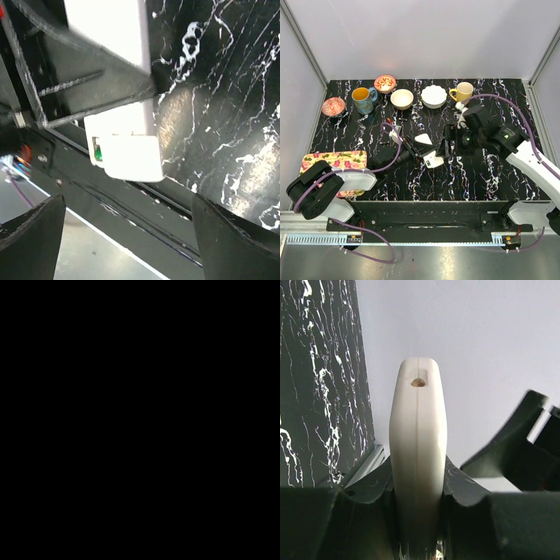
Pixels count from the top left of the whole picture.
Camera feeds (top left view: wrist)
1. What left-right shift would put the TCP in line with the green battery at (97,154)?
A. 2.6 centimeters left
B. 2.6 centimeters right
A.
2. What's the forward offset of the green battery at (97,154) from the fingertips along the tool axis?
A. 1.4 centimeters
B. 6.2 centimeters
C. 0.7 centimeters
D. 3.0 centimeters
B.
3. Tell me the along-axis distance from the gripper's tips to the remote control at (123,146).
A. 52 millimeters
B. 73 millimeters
A.
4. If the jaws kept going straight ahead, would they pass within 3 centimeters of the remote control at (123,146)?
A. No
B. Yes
B.
